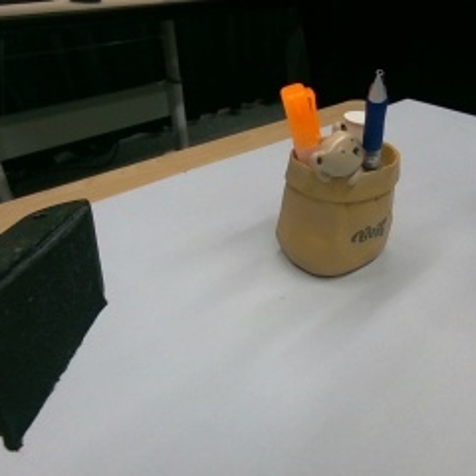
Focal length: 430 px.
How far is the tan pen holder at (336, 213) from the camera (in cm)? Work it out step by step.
Actual size: about 7.5 cm
Edge pixels: (283, 198), (390, 215)
Size in pixels = sqrt((390 - 283)^2 + (215 - 198)^2) = 108 px
Distance from the camera = focal length * actual size / size in pixels = 430 * 7.5 / 108 = 29.9 cm
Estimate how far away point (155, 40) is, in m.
2.08
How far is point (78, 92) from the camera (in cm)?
194.7
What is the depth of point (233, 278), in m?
0.31
